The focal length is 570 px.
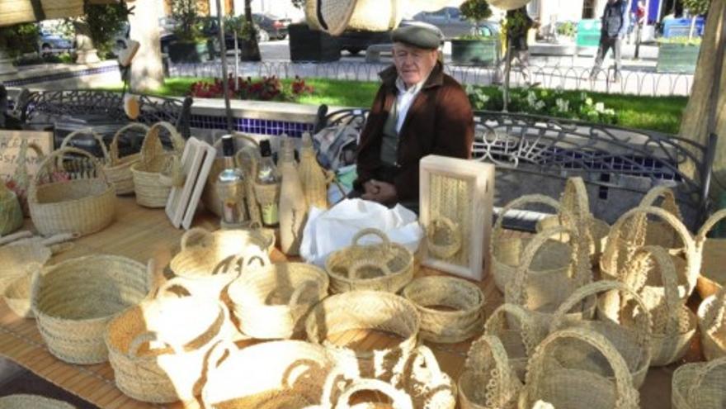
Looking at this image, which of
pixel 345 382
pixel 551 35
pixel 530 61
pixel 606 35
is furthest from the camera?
pixel 551 35

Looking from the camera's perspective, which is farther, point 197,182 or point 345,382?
point 197,182

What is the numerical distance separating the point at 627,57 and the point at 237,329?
1287 cm

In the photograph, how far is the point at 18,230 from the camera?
2.34 m

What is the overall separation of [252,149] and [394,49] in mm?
811

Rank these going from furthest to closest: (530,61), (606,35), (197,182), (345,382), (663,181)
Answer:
(530,61), (606,35), (663,181), (197,182), (345,382)

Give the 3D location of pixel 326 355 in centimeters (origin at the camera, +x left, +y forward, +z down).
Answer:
(9, 137, 36)

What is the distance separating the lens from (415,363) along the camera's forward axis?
1.29 m

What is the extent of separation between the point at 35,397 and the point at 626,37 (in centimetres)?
1599

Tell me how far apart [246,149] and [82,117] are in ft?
7.26

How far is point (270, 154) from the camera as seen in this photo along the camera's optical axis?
2090mm

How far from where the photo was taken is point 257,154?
7.18 ft

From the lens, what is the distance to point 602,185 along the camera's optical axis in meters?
2.94

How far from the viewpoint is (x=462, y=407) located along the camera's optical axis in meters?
1.18

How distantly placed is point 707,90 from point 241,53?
39.9ft

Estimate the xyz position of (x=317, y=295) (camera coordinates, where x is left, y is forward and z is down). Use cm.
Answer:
(13, 164, 26)

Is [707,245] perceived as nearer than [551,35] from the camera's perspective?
Yes

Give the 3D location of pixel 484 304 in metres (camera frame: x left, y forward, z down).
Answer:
(-0.34, 1.58, 0.28)

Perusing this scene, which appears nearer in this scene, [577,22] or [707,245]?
[707,245]

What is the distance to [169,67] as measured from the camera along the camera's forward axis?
12.0 metres

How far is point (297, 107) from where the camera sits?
15.4 feet

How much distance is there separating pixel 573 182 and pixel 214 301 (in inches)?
41.8

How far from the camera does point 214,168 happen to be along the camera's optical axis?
2369mm
